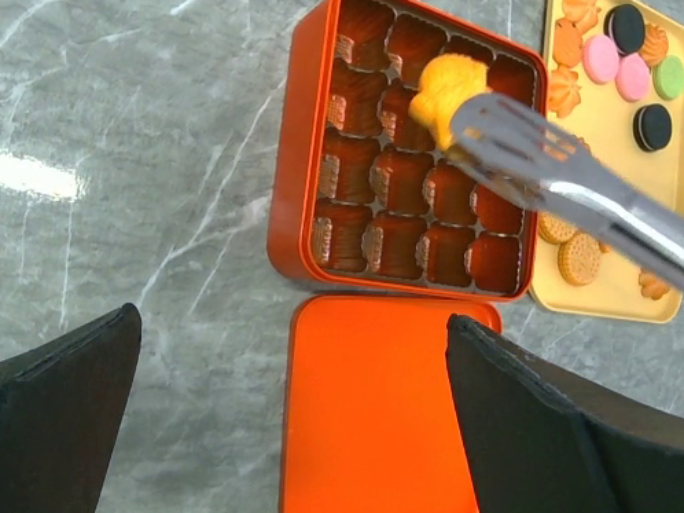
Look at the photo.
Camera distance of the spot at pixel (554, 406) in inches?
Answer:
3.4 inches
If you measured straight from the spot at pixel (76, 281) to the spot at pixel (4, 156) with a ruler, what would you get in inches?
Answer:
3.0 inches
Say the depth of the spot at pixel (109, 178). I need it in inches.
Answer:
12.1 inches
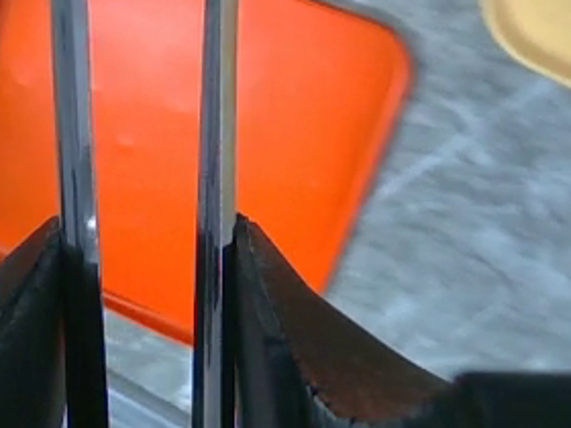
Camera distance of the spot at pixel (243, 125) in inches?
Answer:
14.1 inches
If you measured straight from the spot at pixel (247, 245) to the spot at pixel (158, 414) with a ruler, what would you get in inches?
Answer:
13.5 inches
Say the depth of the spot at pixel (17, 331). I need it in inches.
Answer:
3.9 inches
